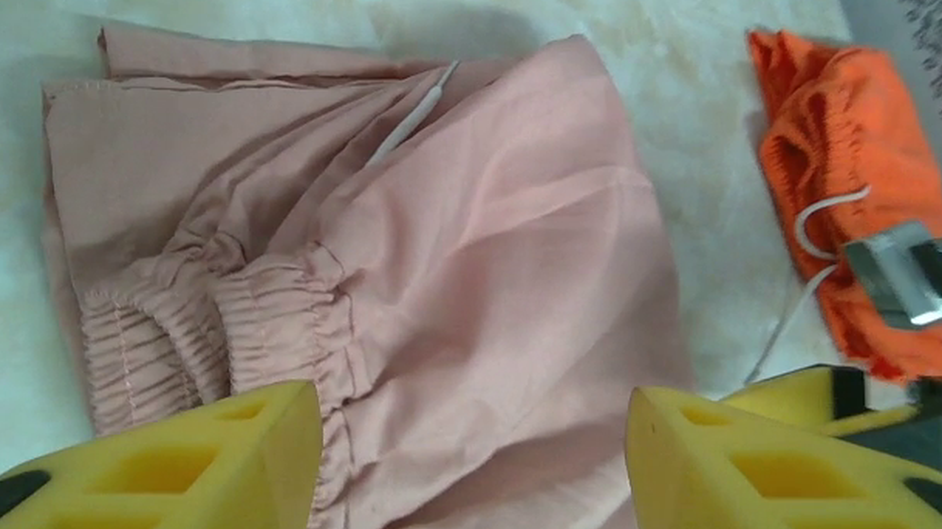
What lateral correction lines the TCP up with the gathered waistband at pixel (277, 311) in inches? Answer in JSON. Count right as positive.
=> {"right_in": -2.4}
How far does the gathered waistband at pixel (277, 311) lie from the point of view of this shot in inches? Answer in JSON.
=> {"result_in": 7.4}
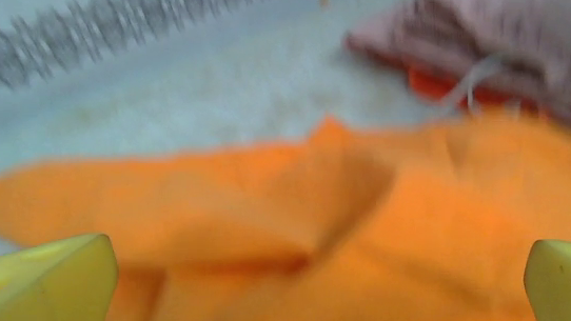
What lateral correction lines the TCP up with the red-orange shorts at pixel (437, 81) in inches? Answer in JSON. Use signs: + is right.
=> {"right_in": 4.9}
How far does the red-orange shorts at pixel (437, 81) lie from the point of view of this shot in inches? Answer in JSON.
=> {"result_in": 17.3}
